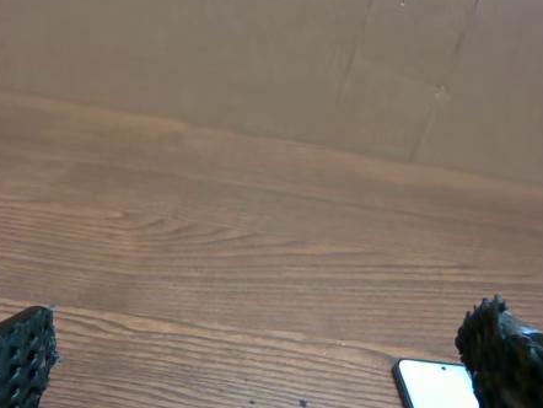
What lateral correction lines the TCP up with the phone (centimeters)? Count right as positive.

+13.4

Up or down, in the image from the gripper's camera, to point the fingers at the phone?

down

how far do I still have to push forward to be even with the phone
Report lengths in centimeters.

12.4

